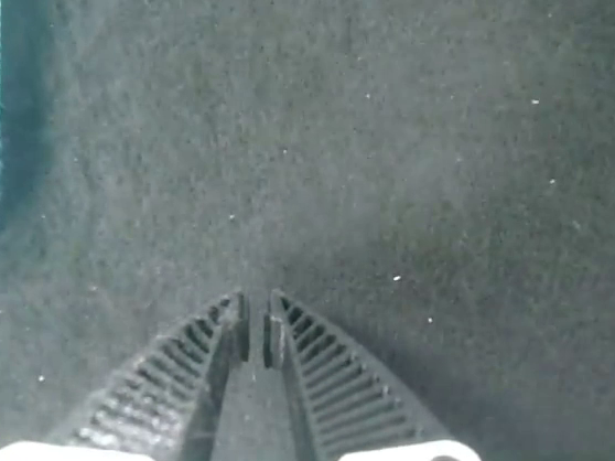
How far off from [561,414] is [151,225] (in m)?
0.12

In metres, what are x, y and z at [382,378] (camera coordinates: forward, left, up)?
(0.096, -0.014, -0.028)

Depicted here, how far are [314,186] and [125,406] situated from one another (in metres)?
0.08

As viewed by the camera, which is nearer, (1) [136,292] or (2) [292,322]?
(2) [292,322]

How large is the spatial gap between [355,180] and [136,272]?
2.74 inches

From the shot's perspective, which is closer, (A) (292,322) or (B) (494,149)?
(A) (292,322)

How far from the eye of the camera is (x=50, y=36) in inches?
5.97

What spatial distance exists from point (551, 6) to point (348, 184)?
0.07m

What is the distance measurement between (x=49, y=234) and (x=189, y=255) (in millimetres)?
44

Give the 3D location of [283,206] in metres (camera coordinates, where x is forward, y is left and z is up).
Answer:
(0.144, 0.007, 0.007)

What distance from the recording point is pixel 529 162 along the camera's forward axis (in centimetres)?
14.0

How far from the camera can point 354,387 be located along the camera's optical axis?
0.313ft

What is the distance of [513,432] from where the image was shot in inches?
5.36

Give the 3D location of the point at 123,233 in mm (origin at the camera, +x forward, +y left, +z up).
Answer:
(147, 55, -1)

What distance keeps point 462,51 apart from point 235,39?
0.214ft

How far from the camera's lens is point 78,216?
14.8 cm

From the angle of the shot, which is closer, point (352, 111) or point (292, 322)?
point (292, 322)

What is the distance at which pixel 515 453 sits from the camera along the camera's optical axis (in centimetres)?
13.6

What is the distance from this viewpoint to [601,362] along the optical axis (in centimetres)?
13.6

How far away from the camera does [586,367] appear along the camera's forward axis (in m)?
0.14

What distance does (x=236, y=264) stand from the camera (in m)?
0.14
